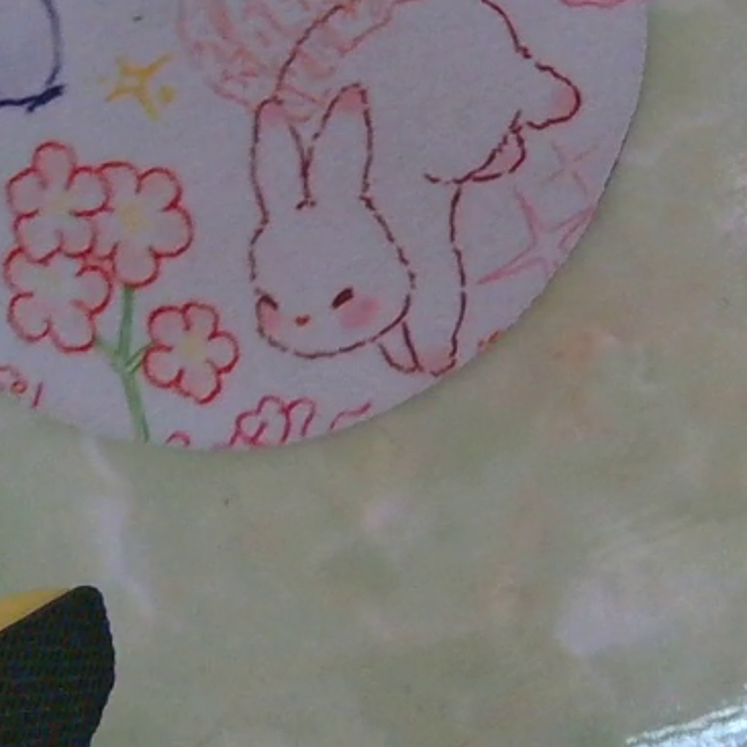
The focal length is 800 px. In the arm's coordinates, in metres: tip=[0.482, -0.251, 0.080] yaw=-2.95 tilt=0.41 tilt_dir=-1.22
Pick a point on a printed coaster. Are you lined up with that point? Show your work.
Printed coaster: at (137, 86)
Where the gripper would land: (516, 453)
Offset right in the image ≈ -0.071 m
Offset up in the image ≈ 0.068 m
Image right, in the arm's axes = (cos(yaw), sin(yaw)) = (cos(-2.95), sin(-2.95)) = (-0.982, -0.190)
Image up, in the arm's axes = (-sin(yaw), cos(yaw)) = (0.190, -0.982)
Move = offset right · image right + offset up · image up = -0.071 · (-0.982, -0.190) + 0.068 · (0.190, -0.982) = (0.083, -0.053) m
New position = tip + move = (0.482, -0.251) + (0.083, -0.053) = (0.565, -0.304) m
Length of the move = √(0.083² + (-0.053)²) = 0.098 m
Lined up (within 0.02 m)? 0.098 ≥ 0.02, so no
